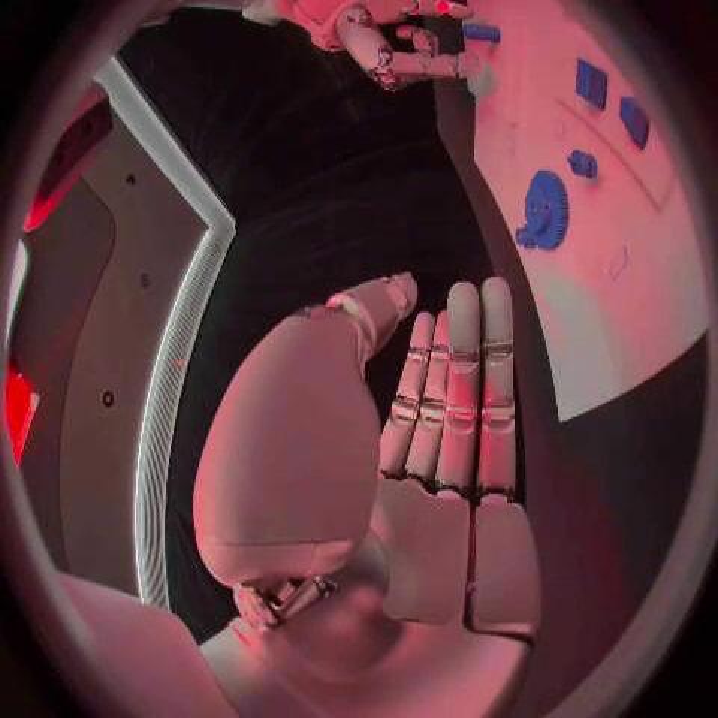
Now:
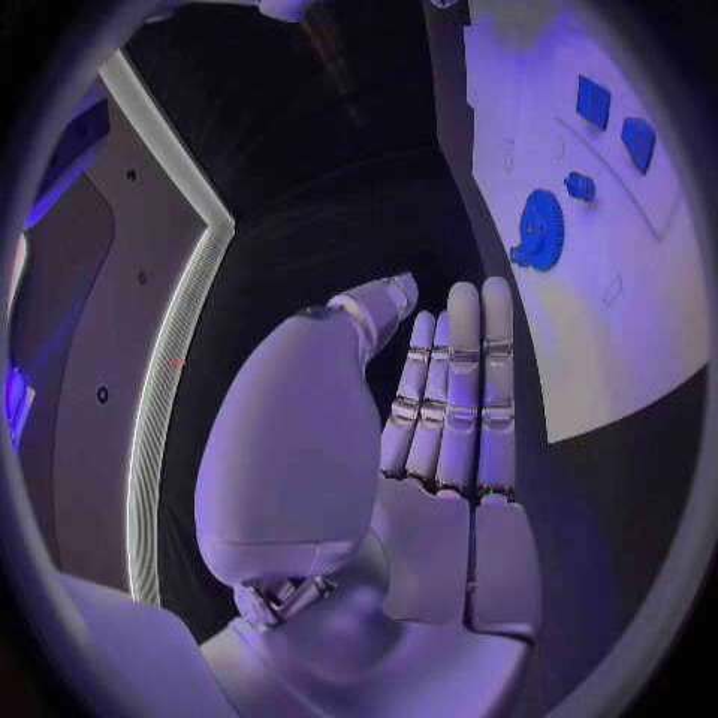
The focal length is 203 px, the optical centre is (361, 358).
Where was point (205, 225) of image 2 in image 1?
[206, 226]
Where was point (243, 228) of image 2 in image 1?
[243, 228]
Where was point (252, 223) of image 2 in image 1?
[252, 224]
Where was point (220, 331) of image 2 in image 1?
[223, 332]
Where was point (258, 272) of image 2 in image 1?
[259, 272]
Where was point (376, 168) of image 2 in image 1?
[375, 162]
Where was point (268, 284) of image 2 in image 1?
[270, 283]
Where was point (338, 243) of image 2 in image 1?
[340, 238]
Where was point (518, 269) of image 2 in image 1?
[524, 251]
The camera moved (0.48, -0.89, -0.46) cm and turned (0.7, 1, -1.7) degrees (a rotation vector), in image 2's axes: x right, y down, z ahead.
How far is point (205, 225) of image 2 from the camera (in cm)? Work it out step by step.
Match in image 1: (206, 226)
Lens distortion: too large to triangulate
Depth by eye: about 127.7 cm
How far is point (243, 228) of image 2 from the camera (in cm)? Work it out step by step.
Match in image 1: (243, 228)
Lens distortion: too large to triangulate
Depth by eye: about 147.8 cm
